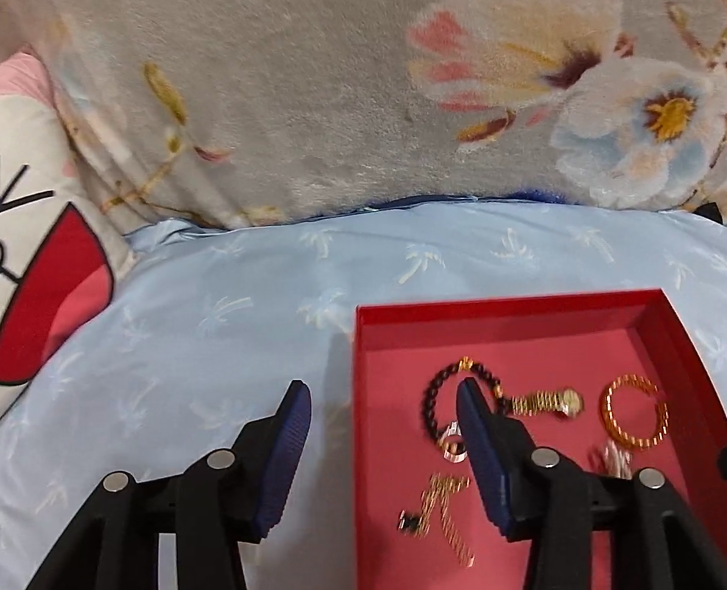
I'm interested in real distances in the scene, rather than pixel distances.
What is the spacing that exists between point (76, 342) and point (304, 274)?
233 mm

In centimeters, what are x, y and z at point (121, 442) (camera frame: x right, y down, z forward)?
(-18.5, 11.2, 22.5)

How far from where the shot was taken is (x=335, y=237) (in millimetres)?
354

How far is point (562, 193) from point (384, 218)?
0.199 metres

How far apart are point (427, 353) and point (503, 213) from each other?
17.3cm

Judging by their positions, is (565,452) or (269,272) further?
(269,272)

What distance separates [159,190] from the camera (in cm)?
36.4

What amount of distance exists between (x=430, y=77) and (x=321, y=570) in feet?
1.164

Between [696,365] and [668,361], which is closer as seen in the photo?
[696,365]

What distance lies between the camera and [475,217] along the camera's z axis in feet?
1.126

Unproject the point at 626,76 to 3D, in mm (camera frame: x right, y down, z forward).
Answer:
(227, -192, 225)

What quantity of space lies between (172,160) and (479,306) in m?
0.324

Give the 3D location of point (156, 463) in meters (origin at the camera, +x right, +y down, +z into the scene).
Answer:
(-0.147, 0.118, 0.216)

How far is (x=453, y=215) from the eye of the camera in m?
0.350

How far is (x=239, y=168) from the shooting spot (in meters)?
0.343

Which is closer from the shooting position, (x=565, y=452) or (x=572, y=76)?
(x=565, y=452)

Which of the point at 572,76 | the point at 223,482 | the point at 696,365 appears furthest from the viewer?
the point at 572,76

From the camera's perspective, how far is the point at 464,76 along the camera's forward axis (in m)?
0.260

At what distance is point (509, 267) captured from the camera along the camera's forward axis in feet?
0.967

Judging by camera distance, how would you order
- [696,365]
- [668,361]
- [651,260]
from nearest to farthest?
[696,365] < [668,361] < [651,260]

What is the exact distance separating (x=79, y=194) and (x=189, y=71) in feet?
0.568

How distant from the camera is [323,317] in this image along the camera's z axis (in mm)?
294

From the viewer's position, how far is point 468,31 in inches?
8.86
